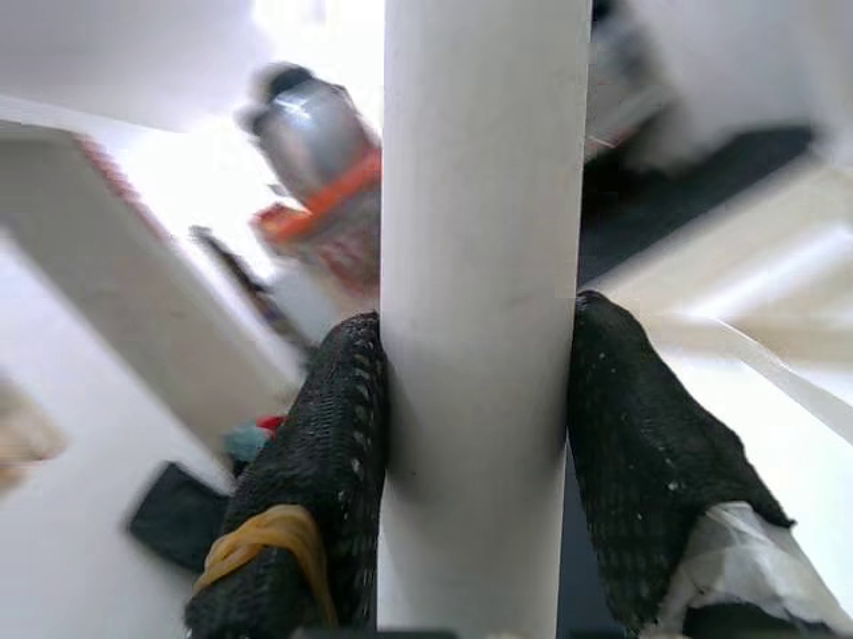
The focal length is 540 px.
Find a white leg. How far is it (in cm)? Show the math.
Pixel: (488, 320)
Edge pixels: (382, 315), (573, 320)
Size in the image = sqrt((573 - 382)^2 + (320 - 315)^2) = 191 px
Real size: about 2.9 cm
Distance from the camera = focal length * real size / size in the image = 540 * 2.9 / 191 = 8.2 cm
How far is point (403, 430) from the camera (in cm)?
8.3
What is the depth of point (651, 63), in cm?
86.8
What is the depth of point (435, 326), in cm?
7.7
